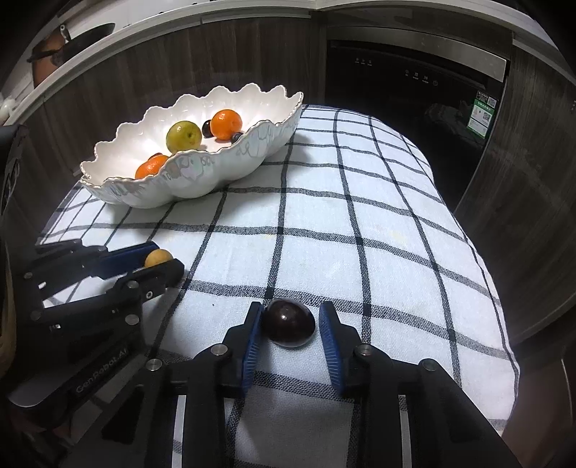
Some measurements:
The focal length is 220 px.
Prompt: Could you estimate how far the surface at 154,146 is from the camera?
Response: The surface at 154,146 sits about 10.9 inches away.

Prompt: How far back from the lens is the surface at 273,286?
Response: It's 5.6 inches away.

Prompt: The surface at 320,289 — depth?
Response: Around 5.5 inches.

Prompt: Would you say the surface at 331,70 or the surface at 298,308 is farther from the camera?
Response: Probably the surface at 331,70.

Prompt: What's the camera depth reading for the surface at 306,410?
Response: Looks like 3.6 inches.

Prompt: If I'm looking through this camera, how far away is the surface at 310,400?
Response: About 3.8 inches.

